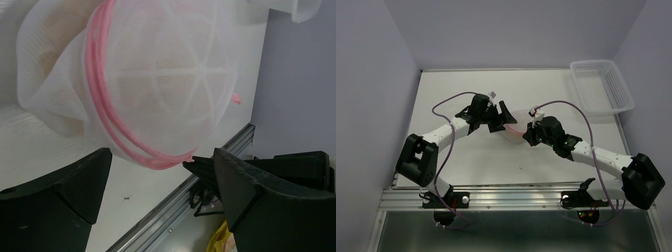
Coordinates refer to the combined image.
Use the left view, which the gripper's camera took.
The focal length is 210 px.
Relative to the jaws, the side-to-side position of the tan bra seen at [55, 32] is 9.4 cm to the left.
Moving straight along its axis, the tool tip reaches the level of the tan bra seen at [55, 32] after 9.7 cm.
